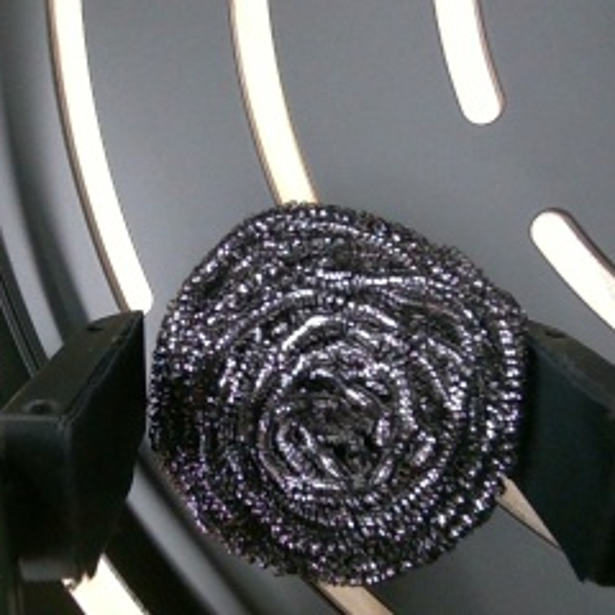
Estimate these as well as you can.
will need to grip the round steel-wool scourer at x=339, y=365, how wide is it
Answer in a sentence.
The true width of the round steel-wool scourer at x=339, y=365 is 5 centimetres.
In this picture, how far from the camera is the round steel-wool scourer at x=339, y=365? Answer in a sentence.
The round steel-wool scourer at x=339, y=365 is at a depth of 7 centimetres.
